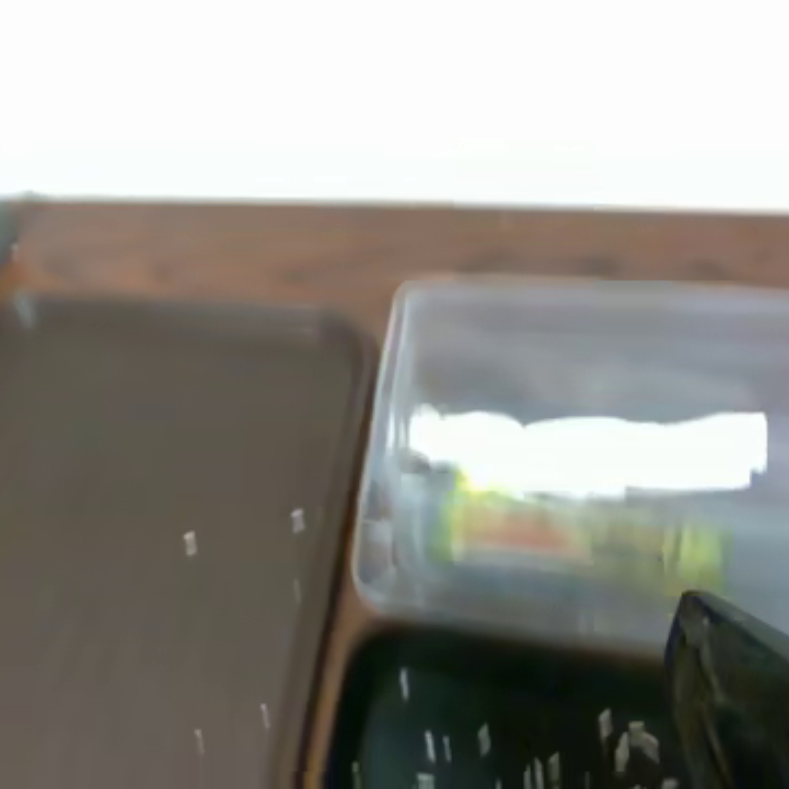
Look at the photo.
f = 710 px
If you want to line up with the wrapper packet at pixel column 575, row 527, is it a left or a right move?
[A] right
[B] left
[A] right

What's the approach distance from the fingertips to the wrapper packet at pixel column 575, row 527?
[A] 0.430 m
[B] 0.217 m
[B] 0.217 m

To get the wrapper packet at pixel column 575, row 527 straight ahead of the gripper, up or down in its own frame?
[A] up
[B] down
[B] down

